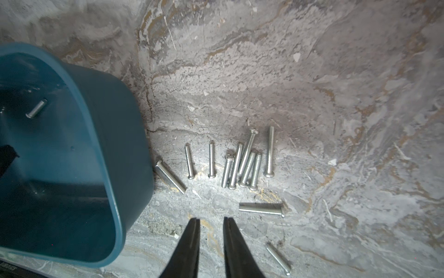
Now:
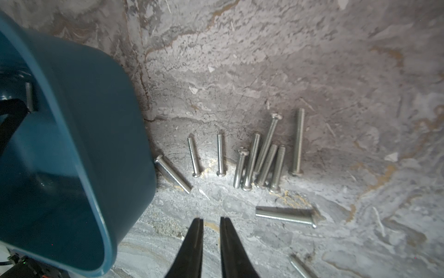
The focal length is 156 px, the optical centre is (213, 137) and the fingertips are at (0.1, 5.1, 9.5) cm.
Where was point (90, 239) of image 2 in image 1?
[92, 237]
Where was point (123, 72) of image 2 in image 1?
[131, 91]
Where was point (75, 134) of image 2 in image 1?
[103, 142]
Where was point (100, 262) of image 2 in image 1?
[108, 251]
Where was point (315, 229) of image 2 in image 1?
[284, 219]
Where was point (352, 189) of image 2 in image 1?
[308, 186]
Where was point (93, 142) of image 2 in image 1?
[112, 148]
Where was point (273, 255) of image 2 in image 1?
[253, 245]
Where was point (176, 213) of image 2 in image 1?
[170, 212]
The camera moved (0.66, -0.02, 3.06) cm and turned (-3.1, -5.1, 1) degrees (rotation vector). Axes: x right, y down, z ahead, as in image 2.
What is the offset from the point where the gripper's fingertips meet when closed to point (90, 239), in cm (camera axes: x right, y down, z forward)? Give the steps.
Same point in image 1: (92, 237)
Lens distortion: small
Without the rotation = (92, 237) rotated by (3.1, 5.1, -1) degrees = (118, 222)
Parallax in x = 118 − 90 = 28 px
Pixels from centre = 118 − 213 = -95 px
Depth = (focal length × move right − pixels from centre × move ahead) ÷ parallax = (156 × 0.66 − (-95) × 3.06) ÷ 28 = (102.96 − (-290.7)) ÷ 28 = 393.66 ÷ 28 = 14.1 cm
Right of the camera ≈ -11.2 cm
Down from the camera ≈ 8.7 cm
From the fingertips = (right, down, depth) − fingertips = (-11.2, 8.7, 14.1) − (0.1, 5.1, 9.5) = (-11.3, 3.6, 4.6) cm
Is that point where the fingertips would close? no
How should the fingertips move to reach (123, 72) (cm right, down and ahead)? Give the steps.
Same point in image 1: (131, 91)
Lens distortion: small
Without the rotation = (131, 91) rotated by (3.1, 5.1, -1) degrees = (146, 85)
Parallax in x = 146 − 123 = 23 px
Pixels from centre = 146 − 213 = -67 px
Depth = (focal length × move right − pixels from centre × move ahead) ÷ parallax = (156 × 0.66 − (-67) × 3.06) ÷ 23 = (102.96 − (-205.02)) ÷ 23 = 307.98 ÷ 23 = 13.4 cm
Right of the camera ≈ -7.7 cm
Down from the camera ≈ -5.2 cm
From the fingertips = (right, down, depth) − fingertips = (-7.7, -5.2, 13.4) − (0.1, 5.1, 9.5) = (-7.8, -10.3, 3.9) cm
Is that point where the fingertips would close? no
